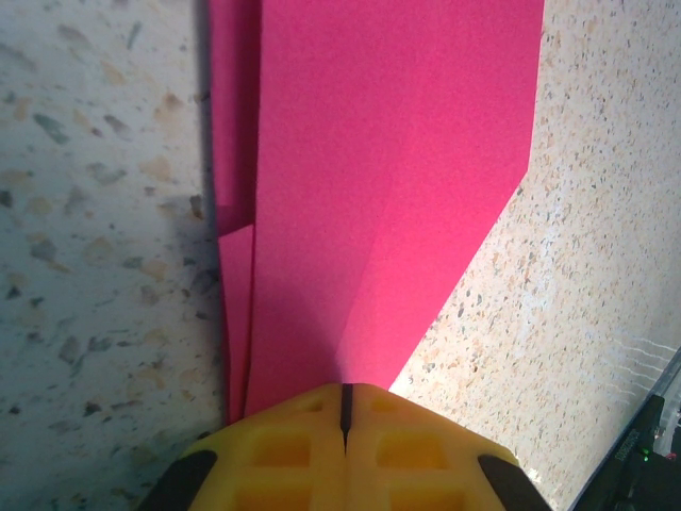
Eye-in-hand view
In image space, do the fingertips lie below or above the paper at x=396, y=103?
below
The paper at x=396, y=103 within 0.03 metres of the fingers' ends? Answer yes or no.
no
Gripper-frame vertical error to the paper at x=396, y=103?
up by 0.062 metres
